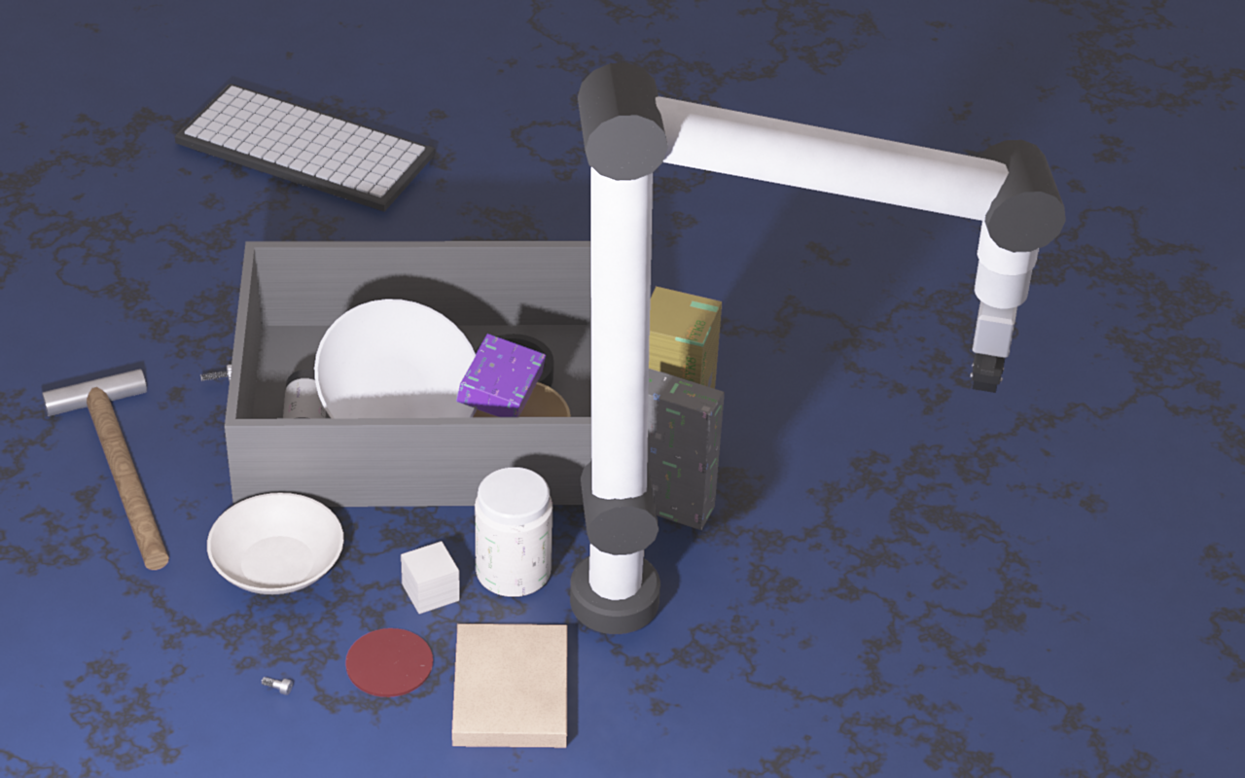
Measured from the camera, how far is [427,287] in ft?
8.87

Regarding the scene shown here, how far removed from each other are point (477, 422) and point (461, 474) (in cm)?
7.4

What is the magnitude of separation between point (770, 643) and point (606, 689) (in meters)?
0.18

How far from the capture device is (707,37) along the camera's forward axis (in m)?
3.20

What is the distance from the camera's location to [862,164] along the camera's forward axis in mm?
2055

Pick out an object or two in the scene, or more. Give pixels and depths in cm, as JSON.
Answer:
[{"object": "bowl", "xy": [275, 543], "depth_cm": 248.0}]

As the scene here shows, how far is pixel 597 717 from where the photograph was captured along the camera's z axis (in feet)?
7.64

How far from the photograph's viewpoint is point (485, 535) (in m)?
2.39

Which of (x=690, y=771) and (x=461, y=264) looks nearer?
(x=690, y=771)

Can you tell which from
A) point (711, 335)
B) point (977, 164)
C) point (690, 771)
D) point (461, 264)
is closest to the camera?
point (977, 164)

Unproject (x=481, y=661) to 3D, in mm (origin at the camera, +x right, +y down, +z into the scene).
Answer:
(-139, 271, 2347)

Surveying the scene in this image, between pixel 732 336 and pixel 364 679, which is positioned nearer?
pixel 364 679

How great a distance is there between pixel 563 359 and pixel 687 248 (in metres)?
0.26

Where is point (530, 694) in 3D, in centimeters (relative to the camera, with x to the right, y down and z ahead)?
(-9.0, 30.0, 231.8)

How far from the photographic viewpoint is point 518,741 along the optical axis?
2.29m

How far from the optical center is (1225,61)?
3.20 meters

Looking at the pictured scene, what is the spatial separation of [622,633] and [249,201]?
83.1 cm

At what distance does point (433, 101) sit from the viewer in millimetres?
3070
